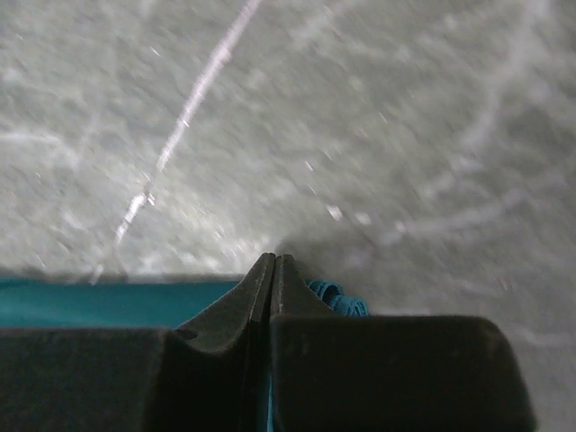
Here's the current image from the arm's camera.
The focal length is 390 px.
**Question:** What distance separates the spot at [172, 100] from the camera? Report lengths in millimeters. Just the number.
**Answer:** 155

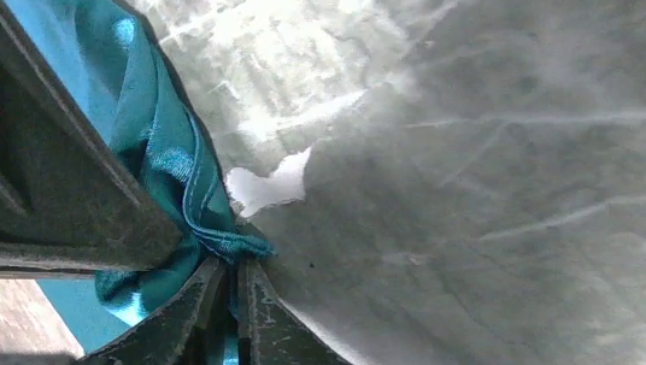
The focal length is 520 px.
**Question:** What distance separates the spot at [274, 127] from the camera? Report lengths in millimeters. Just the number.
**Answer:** 128

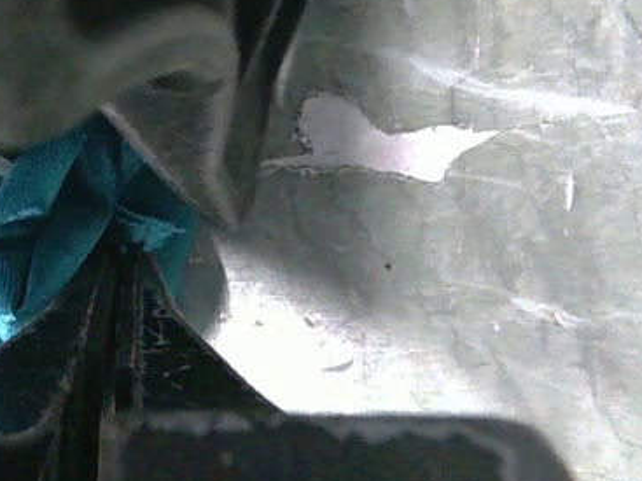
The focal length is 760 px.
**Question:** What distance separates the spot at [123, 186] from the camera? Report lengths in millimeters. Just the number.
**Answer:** 144

